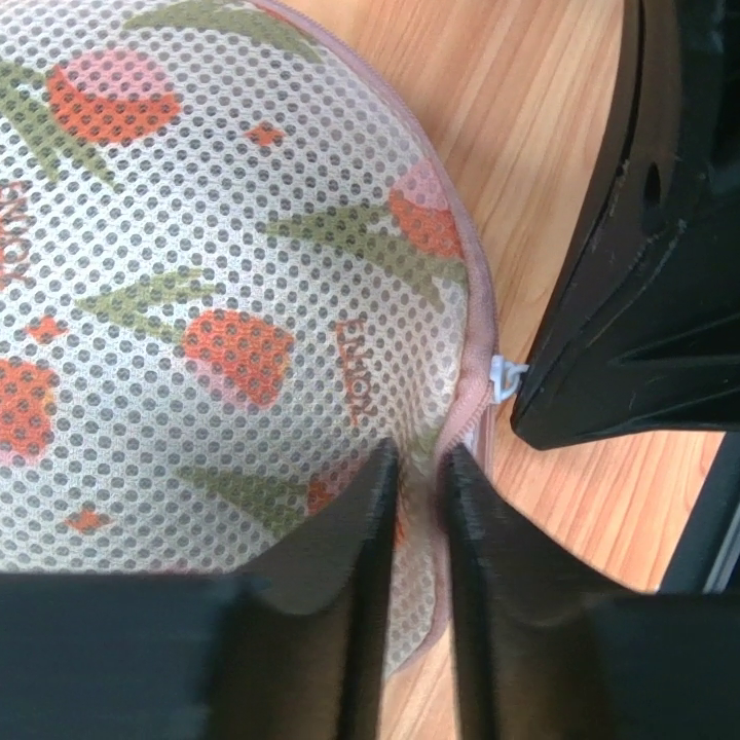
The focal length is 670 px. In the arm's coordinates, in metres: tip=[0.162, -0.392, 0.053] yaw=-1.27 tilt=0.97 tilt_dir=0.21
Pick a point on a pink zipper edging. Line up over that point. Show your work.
Pink zipper edging: at (472, 399)
Where the gripper would land: (421, 461)
Error right in the image ≈ 0.009 m
Error up in the image ≈ 0.014 m
Image right, in the arm's axes = (cos(yaw), sin(yaw)) = (cos(-1.27), sin(-1.27)) = (0.296, -0.955)
Image up, in the arm's axes = (-sin(yaw), cos(yaw)) = (0.955, 0.296)
Move = error right * image right + error up * image up = 0.009 * (0.296, -0.955) + 0.014 * (0.955, 0.296) = (0.016, -0.004) m
Goal = tip + move = (0.162, -0.392) + (0.016, -0.004) = (0.178, -0.396) m
Distance to move = sqrt(0.016^2 + (-0.004)^2) = 0.016 m
Lined up before the move (within 0.02 m)? 0.016 < 0.02, so yes
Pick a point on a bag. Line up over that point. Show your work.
Bag: at (124, 294)
Where the gripper would land: (421, 461)
Error right in the image ≈ -0.059 m
Error up in the image ≈ 0.033 m
Image right, in the arm's axes = (cos(yaw), sin(yaw)) = (cos(-1.27), sin(-1.27)) = (0.296, -0.955)
Image up, in the arm's axes = (-sin(yaw), cos(yaw)) = (0.955, 0.296)
Move = error right * image right + error up * image up = -0.059 * (0.296, -0.955) + 0.033 * (0.955, 0.296) = (0.014, 0.066) m
Goal = tip + move = (0.162, -0.392) + (0.014, 0.066) = (0.176, -0.326) m
Distance to move = sqrt(0.014^2 + 0.066^2) = 0.067 m
Lined up before the move (within 0.02 m)? 0.067 >= 0.02, so no
